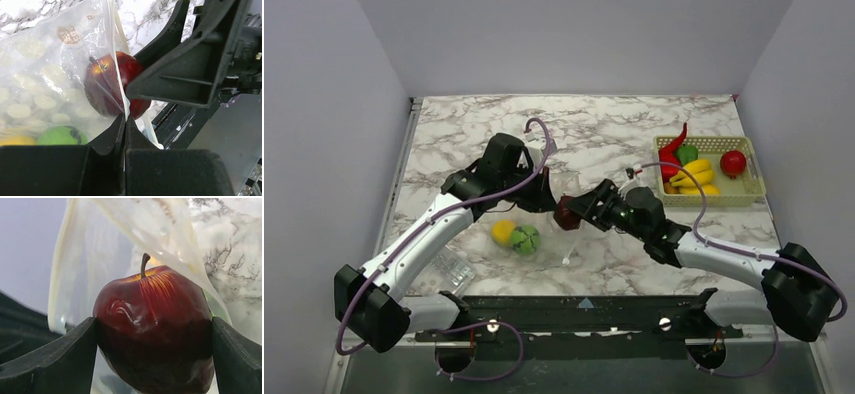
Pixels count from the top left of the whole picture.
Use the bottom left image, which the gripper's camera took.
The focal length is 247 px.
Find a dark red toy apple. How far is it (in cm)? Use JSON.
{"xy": [152, 331], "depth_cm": 12.1}
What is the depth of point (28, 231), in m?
0.596
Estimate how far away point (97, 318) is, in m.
0.137
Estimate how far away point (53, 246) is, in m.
0.625
